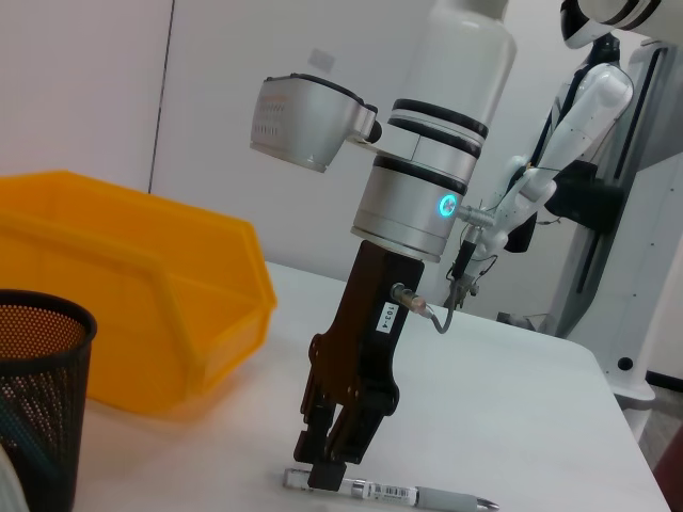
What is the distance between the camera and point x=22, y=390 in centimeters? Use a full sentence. Relative to the camera, point x=22, y=390 sits at a depth of 29.4cm.
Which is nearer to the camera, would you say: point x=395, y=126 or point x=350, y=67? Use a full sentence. In the comparison between point x=395, y=126 and point x=350, y=67, the closer to the camera is point x=395, y=126.
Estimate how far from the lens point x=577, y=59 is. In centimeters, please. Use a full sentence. The depth of point x=577, y=59 is 219.6cm.
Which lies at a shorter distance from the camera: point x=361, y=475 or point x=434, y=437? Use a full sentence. Looking at point x=361, y=475 and point x=434, y=437, the camera sits closer to point x=361, y=475.
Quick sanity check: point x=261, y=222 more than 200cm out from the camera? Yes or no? no
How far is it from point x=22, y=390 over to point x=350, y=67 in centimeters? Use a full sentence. The 3D distance between point x=22, y=390 and point x=350, y=67 comes to 61.4cm.
